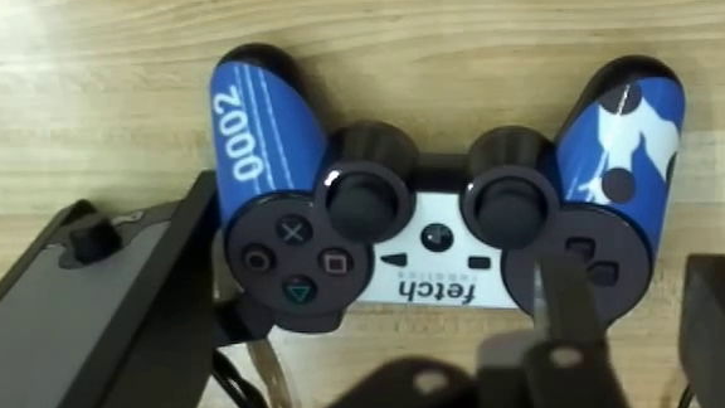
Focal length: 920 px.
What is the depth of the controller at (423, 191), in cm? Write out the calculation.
Real span ≈ 14.1 cm
Opposite edges: (217, 186), (668, 199)
Span in the image = √((668 − 217)² + (199 − 186)²) = 451 px
Distance = focal length × real span ÷ span in the image = 920 × 14.1 ÷ 451 = 28.8 cm
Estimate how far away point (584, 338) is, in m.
0.132
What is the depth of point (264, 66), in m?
0.293
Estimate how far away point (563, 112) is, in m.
0.317
